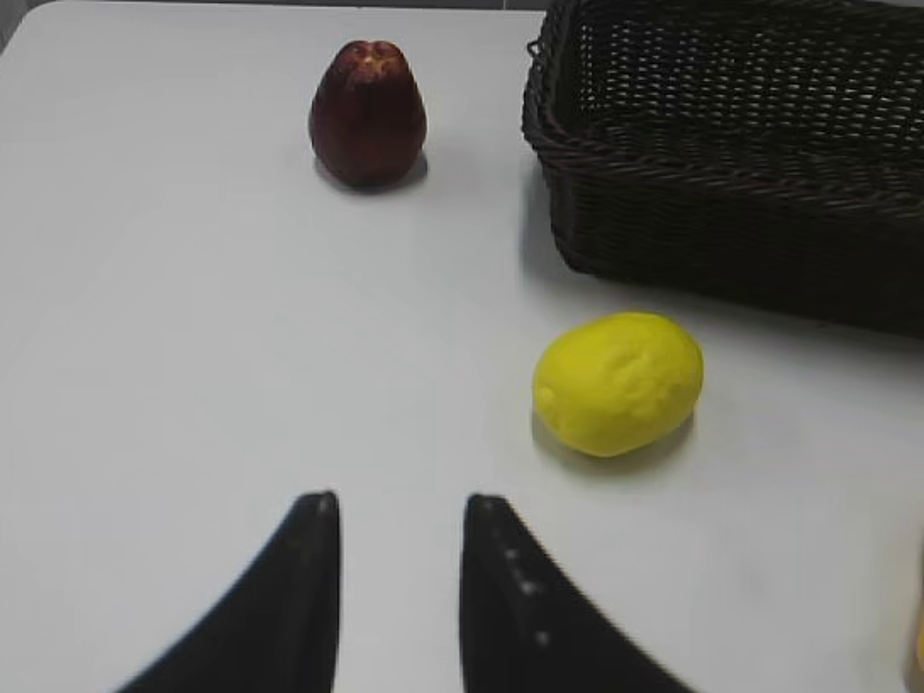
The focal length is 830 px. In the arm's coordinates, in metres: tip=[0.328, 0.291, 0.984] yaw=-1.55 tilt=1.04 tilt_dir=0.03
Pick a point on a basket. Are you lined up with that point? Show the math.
Basket: at (721, 207)
Going straight down, the gripper lands: below the picture
Offset right in the picture: about 0.149 m
Offset up in the picture: about 0.240 m
Picture right, in the arm's axes = (cos(yaw), sin(yaw)) = (cos(-1.55), sin(-1.55)) = (0.021, -1.000)
Picture up, in the arm's axes = (-sin(yaw), cos(yaw)) = (1.000, 0.021)
Move = offset right * picture right + offset up * picture up = 0.149 * (0.021, -1.000) + 0.240 * (1.000, 0.021) = (0.243, -0.144) m
New position = tip + move = (0.328, 0.291) + (0.243, -0.144) = (0.571, 0.147) m
Length of the move = sqrt(0.243^2 + (-0.144)^2) = 0.282 m
Lined up (within 0.02 m)? 0.282 >= 0.02, so no
